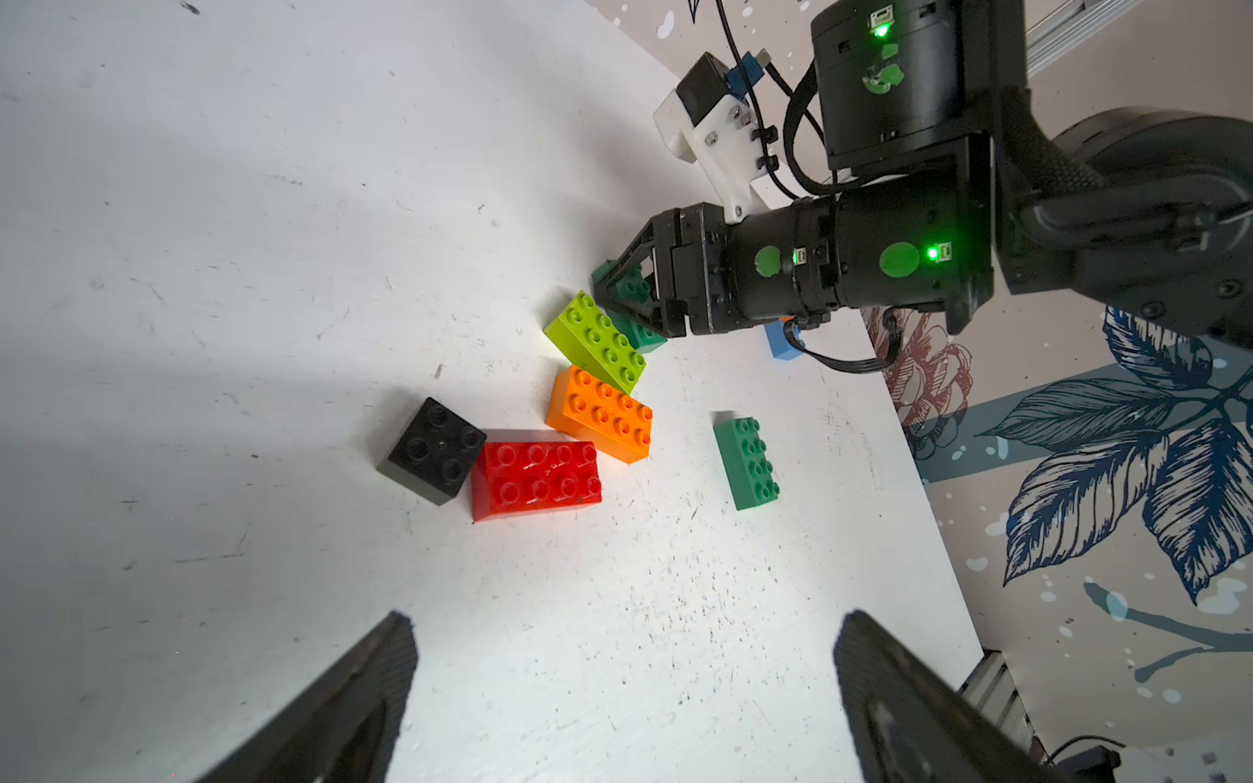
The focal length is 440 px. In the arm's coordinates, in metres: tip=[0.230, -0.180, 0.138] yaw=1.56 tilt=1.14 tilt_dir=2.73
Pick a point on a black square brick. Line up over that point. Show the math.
Black square brick: at (428, 463)
Spot straight below the gripper: (422, 642)
Gap right in the picture ≈ -0.019 m
Gap up in the picture ≈ 0.061 m
Picture right, in the arm's axes = (cos(yaw), sin(yaw)) = (cos(1.56), sin(1.56)) = (0.011, 1.000)
Picture up, in the arm's axes = (-sin(yaw), cos(yaw)) = (-1.000, 0.011)
Move = gap right * picture right + gap up * picture up = -0.019 * (0.011, 1.000) + 0.061 * (-1.000, 0.011) = (-0.061, -0.018) m
New position = tip + move = (0.230, -0.180) + (-0.061, -0.018) = (0.169, -0.198) m
Distance to move = sqrt((-0.061)^2 + (-0.018)^2) = 0.064 m
Lined up already (within 0.02 m)? 0.064 >= 0.02, so no
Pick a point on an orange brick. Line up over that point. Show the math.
Orange brick: at (594, 412)
Spot straight below the gripper: (422, 642)
Gap right in the picture ≈ 0.064 m
Gap up in the picture ≈ 0.109 m
Picture right, in the arm's axes = (cos(yaw), sin(yaw)) = (cos(1.56), sin(1.56)) = (0.011, 1.000)
Picture up, in the arm's axes = (-sin(yaw), cos(yaw)) = (-1.000, 0.011)
Move = gap right * picture right + gap up * picture up = 0.064 * (0.011, 1.000) + 0.109 * (-1.000, 0.011) = (-0.108, 0.065) m
New position = tip + move = (0.230, -0.180) + (-0.108, 0.065) = (0.122, -0.115) m
Distance to move = sqrt((-0.108)^2 + 0.065^2) = 0.126 m
Lined up already (within 0.02 m)? 0.126 >= 0.02, so no
